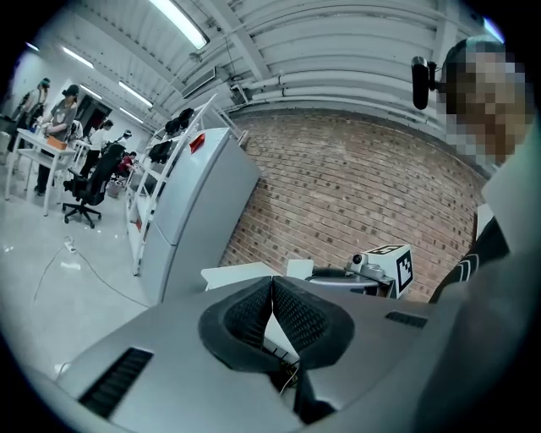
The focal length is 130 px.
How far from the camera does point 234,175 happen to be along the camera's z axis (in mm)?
963

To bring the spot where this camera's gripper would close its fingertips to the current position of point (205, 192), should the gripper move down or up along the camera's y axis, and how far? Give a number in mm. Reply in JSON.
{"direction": "up", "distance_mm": 204}

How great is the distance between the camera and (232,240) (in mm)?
1276

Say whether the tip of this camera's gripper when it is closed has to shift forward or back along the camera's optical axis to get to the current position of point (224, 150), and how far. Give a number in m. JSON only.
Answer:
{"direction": "forward", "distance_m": 0.684}

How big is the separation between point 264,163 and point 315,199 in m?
0.70

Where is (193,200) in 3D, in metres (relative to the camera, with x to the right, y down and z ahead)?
(-0.507, -0.090, 0.751)

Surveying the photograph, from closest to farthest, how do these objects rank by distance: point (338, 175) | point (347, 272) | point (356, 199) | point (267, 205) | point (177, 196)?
point (347, 272) < point (177, 196) < point (356, 199) < point (338, 175) < point (267, 205)

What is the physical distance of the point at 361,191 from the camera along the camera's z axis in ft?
2.95

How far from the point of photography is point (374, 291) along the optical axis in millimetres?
156

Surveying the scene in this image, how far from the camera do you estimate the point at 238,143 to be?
147.4 cm

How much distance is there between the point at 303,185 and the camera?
3.655 feet

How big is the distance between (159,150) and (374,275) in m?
1.71

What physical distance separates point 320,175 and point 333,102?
112.1cm

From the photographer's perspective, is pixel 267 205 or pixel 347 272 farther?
pixel 267 205

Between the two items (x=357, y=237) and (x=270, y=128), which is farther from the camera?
(x=270, y=128)

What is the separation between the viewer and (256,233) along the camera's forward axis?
118.5 centimetres

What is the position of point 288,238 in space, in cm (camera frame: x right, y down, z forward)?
(14.6, 19.7, 105.6)

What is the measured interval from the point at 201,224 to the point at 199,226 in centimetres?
2.2

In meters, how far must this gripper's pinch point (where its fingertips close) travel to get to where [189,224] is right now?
0.87

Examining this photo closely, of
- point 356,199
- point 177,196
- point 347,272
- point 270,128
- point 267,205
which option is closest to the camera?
point 347,272

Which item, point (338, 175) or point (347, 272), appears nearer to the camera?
point (347, 272)

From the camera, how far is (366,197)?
2.868 feet

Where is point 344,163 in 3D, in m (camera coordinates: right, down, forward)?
(0.652, -0.456, 1.004)

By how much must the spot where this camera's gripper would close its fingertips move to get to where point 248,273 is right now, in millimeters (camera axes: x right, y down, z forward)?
(-156, 324, 657)

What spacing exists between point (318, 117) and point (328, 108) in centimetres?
20.4

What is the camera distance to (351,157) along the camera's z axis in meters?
0.99

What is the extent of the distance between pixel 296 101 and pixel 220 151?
5.057ft
